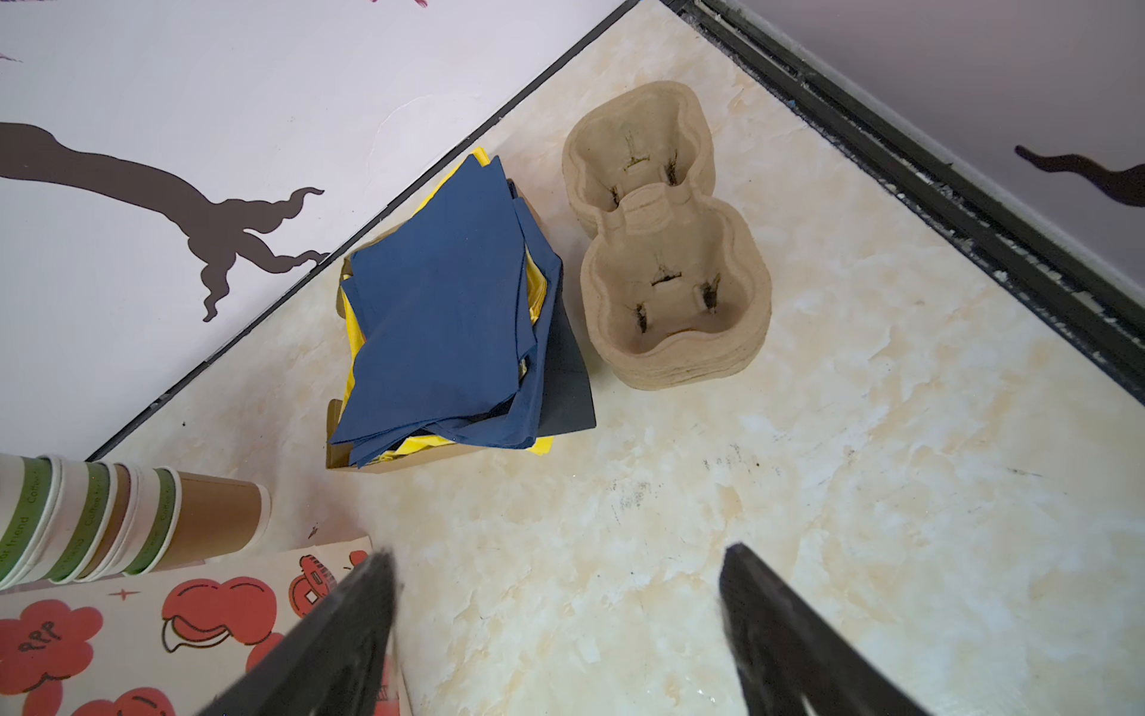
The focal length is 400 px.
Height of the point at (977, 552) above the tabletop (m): 0.00
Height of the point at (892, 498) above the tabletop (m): 0.00
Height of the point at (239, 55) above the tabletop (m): 0.17
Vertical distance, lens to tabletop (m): 0.31
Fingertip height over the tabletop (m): 0.21
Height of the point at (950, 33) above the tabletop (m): 0.03
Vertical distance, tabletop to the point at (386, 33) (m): 0.11
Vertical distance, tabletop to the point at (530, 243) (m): 0.06
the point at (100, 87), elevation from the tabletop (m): 0.22
